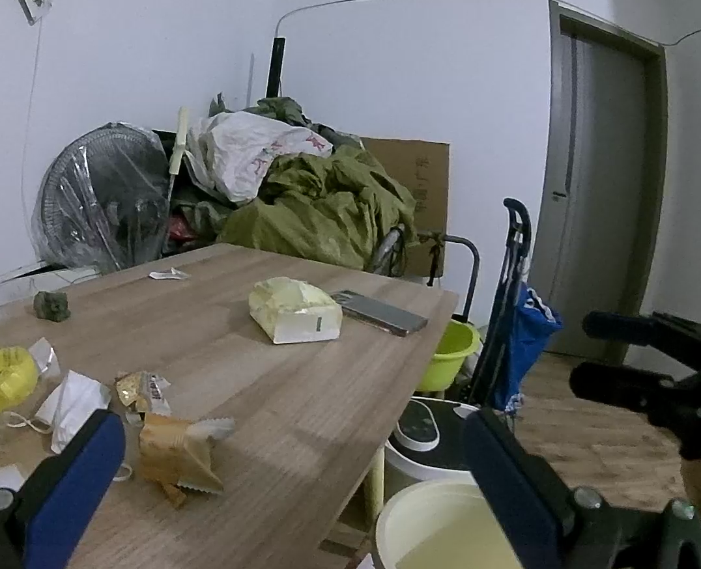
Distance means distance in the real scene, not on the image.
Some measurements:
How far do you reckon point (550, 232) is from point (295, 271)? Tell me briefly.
Point (550, 232) and point (295, 271) sit about 206.5 cm from each other.
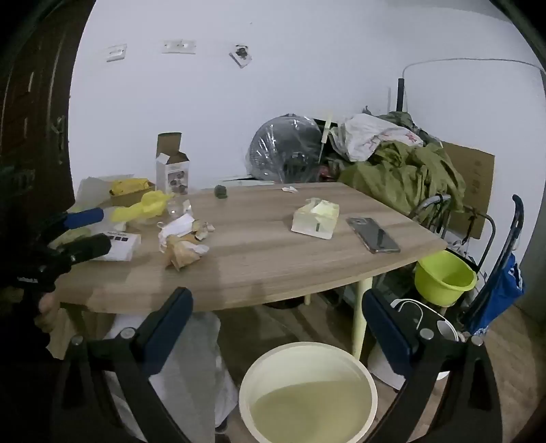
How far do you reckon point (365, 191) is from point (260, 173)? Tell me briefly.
Point (365, 191) and point (260, 173) sit about 52.2 cm from each other.
